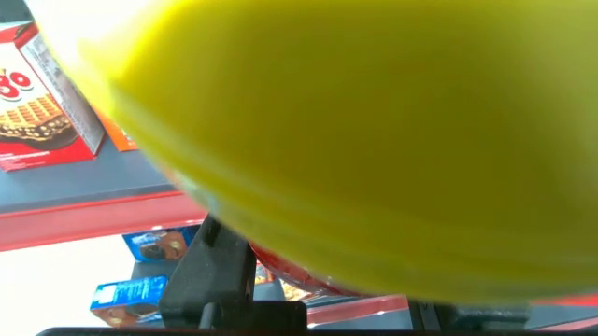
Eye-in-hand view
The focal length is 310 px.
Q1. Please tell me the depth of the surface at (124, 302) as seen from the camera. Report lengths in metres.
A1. 0.541 metres.

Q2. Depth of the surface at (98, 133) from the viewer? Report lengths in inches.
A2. 13.2 inches.

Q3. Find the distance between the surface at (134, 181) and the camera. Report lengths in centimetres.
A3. 31.0 centimetres.

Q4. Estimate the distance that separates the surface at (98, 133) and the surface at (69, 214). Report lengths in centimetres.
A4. 9.5 centimetres.

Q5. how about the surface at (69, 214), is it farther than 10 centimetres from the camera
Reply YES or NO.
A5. YES.

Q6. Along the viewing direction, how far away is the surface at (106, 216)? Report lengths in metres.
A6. 0.296 metres.

